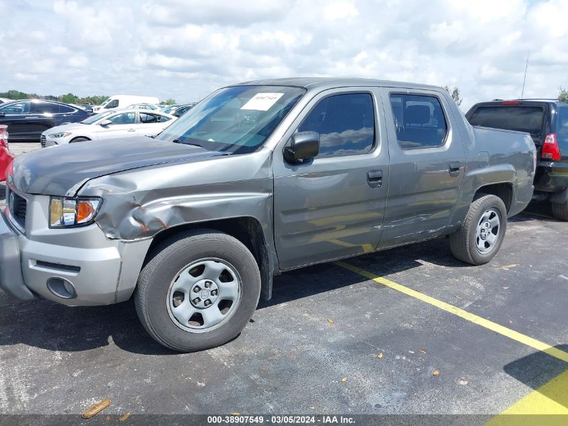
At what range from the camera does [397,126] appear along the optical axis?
167 inches

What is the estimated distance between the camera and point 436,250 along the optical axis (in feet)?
19.6

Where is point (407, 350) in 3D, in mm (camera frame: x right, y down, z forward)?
(890, 994, 3490)

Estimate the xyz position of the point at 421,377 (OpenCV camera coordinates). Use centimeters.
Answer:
(90, 107, 316)

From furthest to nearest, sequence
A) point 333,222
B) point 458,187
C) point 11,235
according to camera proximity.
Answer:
1. point 458,187
2. point 333,222
3. point 11,235

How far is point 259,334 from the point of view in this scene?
367 cm

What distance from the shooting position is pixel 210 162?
3.23 m

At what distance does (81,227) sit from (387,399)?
6.87 feet

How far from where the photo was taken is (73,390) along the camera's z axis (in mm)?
2888

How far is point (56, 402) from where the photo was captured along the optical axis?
2.77 meters

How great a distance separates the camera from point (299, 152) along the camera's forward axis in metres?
3.42

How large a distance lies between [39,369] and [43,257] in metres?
0.76

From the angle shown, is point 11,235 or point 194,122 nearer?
point 11,235

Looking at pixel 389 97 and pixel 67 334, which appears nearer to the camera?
pixel 67 334

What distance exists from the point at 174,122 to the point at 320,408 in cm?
296

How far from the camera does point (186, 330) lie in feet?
10.7

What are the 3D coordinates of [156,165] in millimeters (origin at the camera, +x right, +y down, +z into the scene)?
(-812, -300, 3085)

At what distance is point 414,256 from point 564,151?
3262 mm

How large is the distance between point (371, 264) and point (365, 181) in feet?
5.33

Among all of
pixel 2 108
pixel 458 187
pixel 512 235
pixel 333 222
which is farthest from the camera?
pixel 2 108

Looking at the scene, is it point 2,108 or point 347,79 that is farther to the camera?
point 2,108

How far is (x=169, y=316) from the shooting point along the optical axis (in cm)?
318

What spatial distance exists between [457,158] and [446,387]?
235 cm
